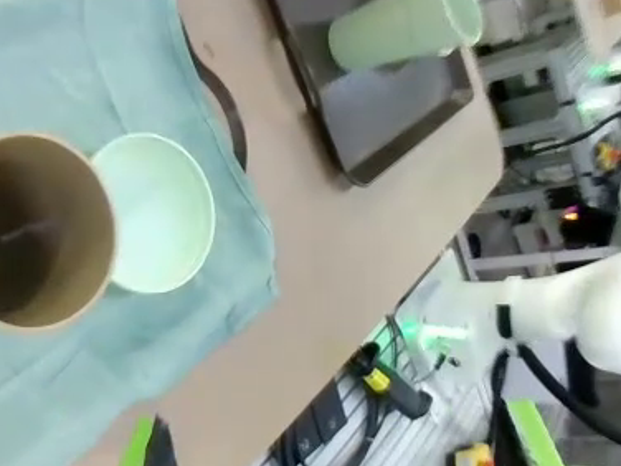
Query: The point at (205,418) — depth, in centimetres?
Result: It's about 49.4 centimetres away.
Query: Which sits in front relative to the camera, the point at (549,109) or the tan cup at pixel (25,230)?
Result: The nearer one is the tan cup at pixel (25,230).
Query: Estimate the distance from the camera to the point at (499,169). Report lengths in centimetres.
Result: I'd say 102.0 centimetres.
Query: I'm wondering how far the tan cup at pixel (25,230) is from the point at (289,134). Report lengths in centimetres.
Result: Somewhere around 32.5 centimetres.
